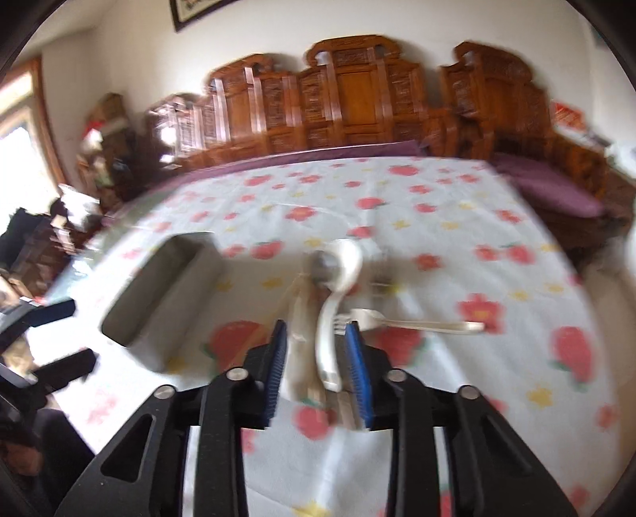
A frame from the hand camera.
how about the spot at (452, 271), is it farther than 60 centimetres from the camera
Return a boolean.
false
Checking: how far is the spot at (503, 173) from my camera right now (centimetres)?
Roughly 62.7 centimetres.
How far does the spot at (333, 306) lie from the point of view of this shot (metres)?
I'd estimate 0.243 metres.
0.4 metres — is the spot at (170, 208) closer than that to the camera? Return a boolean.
false
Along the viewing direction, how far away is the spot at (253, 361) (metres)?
Maybe 0.090 metres.
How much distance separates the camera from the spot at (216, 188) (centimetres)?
That's 67.0 centimetres.
